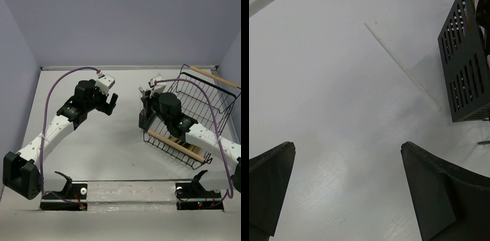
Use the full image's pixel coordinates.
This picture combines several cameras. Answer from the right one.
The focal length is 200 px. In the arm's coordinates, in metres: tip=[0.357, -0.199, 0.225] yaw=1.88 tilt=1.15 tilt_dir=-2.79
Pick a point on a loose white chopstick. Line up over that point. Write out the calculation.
Loose white chopstick: at (401, 65)
Spot straight below the gripper: (362, 162)
Offset right in the image ≈ 0.080 m
Offset up in the image ≈ 0.184 m
Image right, in the arm's axes = (cos(yaw), sin(yaw)) = (cos(1.88), sin(1.88)) = (-0.304, 0.953)
Image up, in the arm's axes = (-sin(yaw), cos(yaw)) = (-0.953, -0.304)
Move = offset right * image right + offset up * image up = 0.080 * (-0.304, 0.953) + 0.184 * (-0.953, -0.304) = (-0.200, 0.020) m
New position = tip + move = (0.357, -0.199) + (-0.200, 0.020) = (0.157, -0.179) m
Length of the move = sqrt((-0.200)^2 + 0.020^2) = 0.201 m
Lined up already (within 0.02 m)? 0.201 >= 0.02, so no
